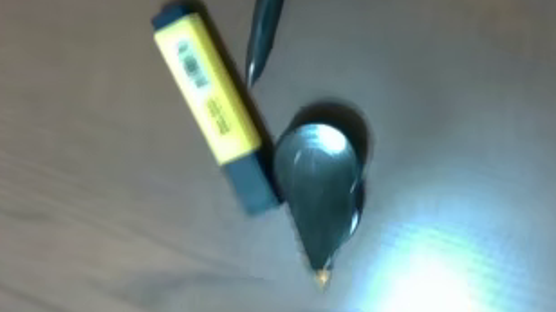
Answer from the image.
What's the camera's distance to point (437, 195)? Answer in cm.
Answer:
29.8
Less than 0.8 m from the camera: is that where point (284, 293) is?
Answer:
yes
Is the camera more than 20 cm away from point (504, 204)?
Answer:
yes
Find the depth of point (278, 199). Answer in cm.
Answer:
31.7
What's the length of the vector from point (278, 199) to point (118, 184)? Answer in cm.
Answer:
10.3
